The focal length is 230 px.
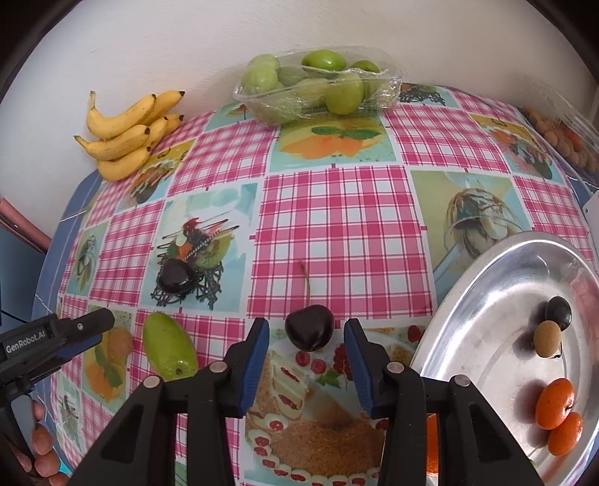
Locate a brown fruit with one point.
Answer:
[547,338]

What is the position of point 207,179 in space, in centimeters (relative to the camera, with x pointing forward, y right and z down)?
(21.6, -10.2, -8.8)

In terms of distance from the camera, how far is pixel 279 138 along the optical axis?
220mm

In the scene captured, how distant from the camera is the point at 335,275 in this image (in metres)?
0.150

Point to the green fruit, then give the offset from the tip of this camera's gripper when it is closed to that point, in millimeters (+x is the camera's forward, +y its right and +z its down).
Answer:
[169,350], offset (-9, -86, 19)

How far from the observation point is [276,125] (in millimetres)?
226

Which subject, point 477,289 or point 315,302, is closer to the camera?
point 477,289

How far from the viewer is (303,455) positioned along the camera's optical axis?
0.350 ft

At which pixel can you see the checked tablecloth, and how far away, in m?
(337, 221), 0.164 m

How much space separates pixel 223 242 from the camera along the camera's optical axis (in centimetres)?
17.9

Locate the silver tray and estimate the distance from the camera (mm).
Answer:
(483, 299), 112 mm

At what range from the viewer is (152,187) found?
24.1cm

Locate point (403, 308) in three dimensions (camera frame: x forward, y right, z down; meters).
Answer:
(0.132, 0.062, 0.028)

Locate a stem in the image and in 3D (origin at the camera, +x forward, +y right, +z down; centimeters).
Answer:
(307, 286), at (15.0, 0.3, 1.5)

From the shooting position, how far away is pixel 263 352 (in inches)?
3.88

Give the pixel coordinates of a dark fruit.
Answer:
[559,312]

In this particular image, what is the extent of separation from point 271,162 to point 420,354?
19.7cm

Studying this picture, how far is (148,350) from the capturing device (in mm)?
123

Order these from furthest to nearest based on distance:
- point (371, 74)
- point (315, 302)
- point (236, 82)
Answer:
1. point (236, 82)
2. point (371, 74)
3. point (315, 302)

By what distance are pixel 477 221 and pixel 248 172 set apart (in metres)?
0.206

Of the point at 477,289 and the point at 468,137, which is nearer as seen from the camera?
the point at 477,289

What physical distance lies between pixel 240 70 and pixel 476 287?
0.393m

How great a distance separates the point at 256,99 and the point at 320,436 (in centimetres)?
28.2
